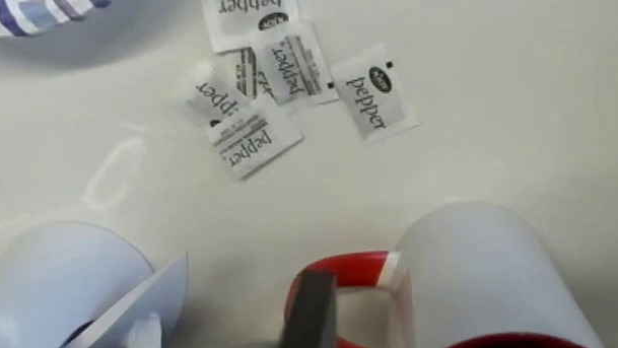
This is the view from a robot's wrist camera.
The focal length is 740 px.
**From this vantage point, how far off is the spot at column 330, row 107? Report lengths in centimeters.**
around 31.8 cm

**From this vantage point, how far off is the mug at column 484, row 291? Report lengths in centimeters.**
around 25.6 cm

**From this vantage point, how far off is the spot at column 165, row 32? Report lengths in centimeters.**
around 30.9 cm

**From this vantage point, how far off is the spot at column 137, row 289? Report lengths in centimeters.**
around 29.4 cm

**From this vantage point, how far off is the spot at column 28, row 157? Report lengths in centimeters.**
around 33.6 cm

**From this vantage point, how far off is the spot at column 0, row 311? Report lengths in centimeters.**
around 27.6 cm

